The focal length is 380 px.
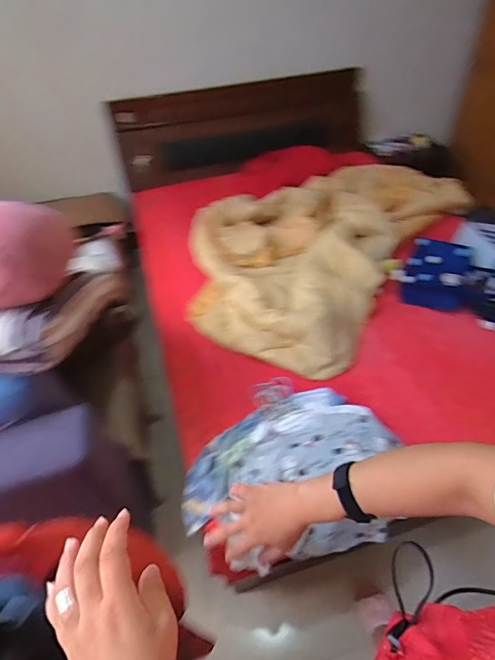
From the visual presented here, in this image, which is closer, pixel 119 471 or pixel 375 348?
pixel 119 471

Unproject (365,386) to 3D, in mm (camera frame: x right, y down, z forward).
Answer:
(382, 183, 1238)

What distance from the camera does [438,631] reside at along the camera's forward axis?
42.5 cm

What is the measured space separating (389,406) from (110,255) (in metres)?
1.524

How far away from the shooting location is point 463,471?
0.387 m

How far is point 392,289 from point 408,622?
1275mm

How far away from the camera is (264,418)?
3.555 feet

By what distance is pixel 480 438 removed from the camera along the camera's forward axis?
112.9cm

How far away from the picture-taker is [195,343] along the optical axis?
52.55 inches

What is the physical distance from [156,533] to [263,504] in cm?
90.0

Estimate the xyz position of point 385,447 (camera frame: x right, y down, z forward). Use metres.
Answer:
(0.361, 0.308, 1.005)

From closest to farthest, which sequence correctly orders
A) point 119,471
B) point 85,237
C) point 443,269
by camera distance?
point 119,471 → point 443,269 → point 85,237

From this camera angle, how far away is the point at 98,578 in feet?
1.032

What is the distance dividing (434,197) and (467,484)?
2.233 metres

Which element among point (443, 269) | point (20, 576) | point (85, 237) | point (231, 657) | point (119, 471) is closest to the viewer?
point (20, 576)

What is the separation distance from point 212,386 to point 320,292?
543 mm

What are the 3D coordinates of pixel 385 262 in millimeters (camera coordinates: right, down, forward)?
(614, -302, 1709)

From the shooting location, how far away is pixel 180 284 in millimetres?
1685

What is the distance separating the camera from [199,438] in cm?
113.6

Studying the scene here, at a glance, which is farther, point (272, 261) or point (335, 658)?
point (272, 261)

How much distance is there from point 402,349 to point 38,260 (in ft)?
3.733

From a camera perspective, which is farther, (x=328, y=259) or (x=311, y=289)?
(x=328, y=259)

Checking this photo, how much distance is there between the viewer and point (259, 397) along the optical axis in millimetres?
1137
